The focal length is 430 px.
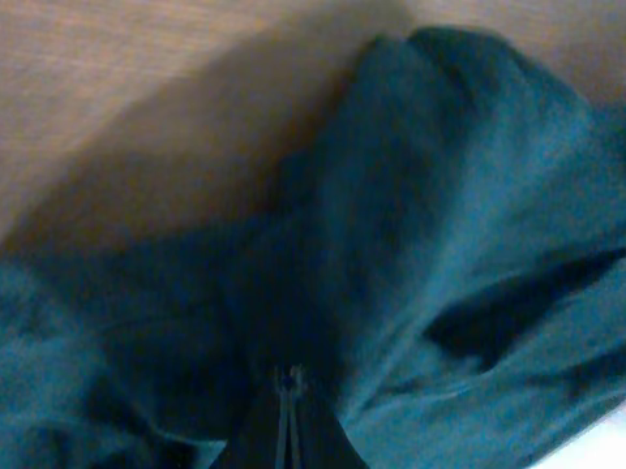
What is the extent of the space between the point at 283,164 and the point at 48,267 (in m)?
0.086

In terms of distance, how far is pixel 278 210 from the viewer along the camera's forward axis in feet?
0.520

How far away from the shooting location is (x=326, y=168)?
6.14 inches

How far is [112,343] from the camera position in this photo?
136mm

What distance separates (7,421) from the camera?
12.4 centimetres

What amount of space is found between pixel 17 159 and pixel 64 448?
94 millimetres

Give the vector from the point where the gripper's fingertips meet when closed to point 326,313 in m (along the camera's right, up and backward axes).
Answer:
(0.010, 0.006, -0.054)

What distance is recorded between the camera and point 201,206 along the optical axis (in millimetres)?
146

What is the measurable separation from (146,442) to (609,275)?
248 millimetres

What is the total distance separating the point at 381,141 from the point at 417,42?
48 mm

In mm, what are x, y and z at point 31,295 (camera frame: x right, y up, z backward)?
(-84, -18, -121)

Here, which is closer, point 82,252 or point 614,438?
point 82,252

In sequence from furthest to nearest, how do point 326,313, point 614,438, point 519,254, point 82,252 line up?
point 614,438 > point 519,254 > point 326,313 > point 82,252

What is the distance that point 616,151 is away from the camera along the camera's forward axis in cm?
23.9

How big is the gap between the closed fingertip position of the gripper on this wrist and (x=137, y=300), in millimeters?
69

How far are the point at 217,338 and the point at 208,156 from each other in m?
0.064

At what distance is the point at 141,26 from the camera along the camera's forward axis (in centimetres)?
12.9

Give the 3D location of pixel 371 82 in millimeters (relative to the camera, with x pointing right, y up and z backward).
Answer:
(22, 58, -161)

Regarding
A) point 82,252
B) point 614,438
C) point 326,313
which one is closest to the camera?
point 82,252

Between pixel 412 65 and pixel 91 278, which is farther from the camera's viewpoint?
pixel 412 65

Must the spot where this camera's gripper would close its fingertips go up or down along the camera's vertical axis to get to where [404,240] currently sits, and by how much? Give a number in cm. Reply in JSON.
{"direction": "up", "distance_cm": 3.2}

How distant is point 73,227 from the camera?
5.00 inches

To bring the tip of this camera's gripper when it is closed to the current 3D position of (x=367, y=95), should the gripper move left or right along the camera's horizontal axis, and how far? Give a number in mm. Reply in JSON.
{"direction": "right", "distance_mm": 26}

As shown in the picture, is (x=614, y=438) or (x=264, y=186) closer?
(x=264, y=186)

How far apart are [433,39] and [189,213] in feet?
0.385

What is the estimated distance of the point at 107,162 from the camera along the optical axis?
129 millimetres

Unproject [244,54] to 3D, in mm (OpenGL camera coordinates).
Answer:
(-24, 63, -147)
